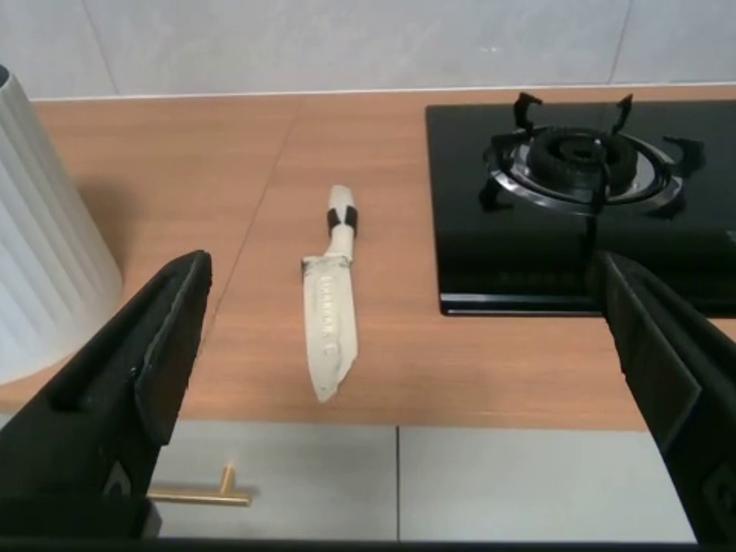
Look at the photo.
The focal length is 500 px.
**Question:** How much distance separates the camera from the knife at (x=331, y=307)? Measure in cm. Tell me briefly.
**Answer:** The depth is 40.9 cm.

**Question:** How much distance separates the camera from the spot at (x=9, y=43)? Measure in cm. Tell me briefly.
**Answer:** The depth is 75.7 cm.

**Question:** How much distance separates the camera from the spot at (x=252, y=454)? Measure in cm. Tell me briefly.
**Answer:** The depth is 43.3 cm.

**Question:** How much distance separates the camera from the spot at (x=417, y=453)? Measure in cm. Tell me briefly.
**Answer:** The depth is 42.8 cm.

**Question:** How much distance separates the camera from the spot at (x=239, y=272)? Measure in cm. Tell me briefly.
**Answer:** The depth is 45.9 cm.

**Question:** How much distance separates the camera from the spot at (x=299, y=209)? Measure in cm. Tell me briefly.
**Answer:** The depth is 52.5 cm.

**Question:** Find the distance between the knife at (x=331, y=307) and the spot at (x=344, y=374). Measure in cm. Tell me briefly.
**Answer:** Roughly 6.4 cm.

**Question:** Guess how far the spot at (x=230, y=57) is from the lens. Measure in cm. Tell me briefly.
**Answer:** The depth is 75.8 cm.

